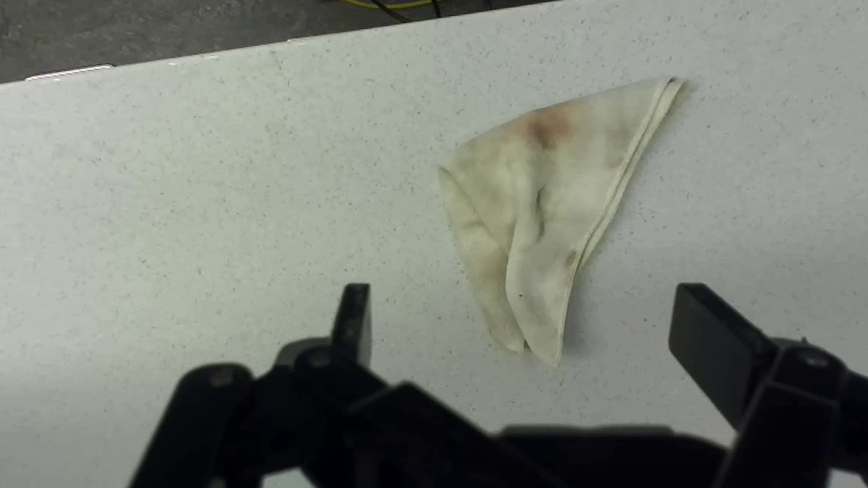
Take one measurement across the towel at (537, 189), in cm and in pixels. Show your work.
Real span: about 14.5 cm
Edges: (455, 152), (609, 221)
Apparent span = sqrt((609 - 455)^2 + (221 - 152)^2) = 169 px
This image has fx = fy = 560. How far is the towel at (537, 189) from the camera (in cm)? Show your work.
Depth = focal length * real span / apparent span = 560 * 14.5 / 169 = 48.0 cm
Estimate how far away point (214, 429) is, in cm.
9.4
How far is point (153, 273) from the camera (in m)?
0.508
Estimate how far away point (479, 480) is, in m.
0.075
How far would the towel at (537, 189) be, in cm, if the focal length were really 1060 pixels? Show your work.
Depth = focal length * real span / apparent span = 1060 * 14.5 / 169 = 90.9 cm
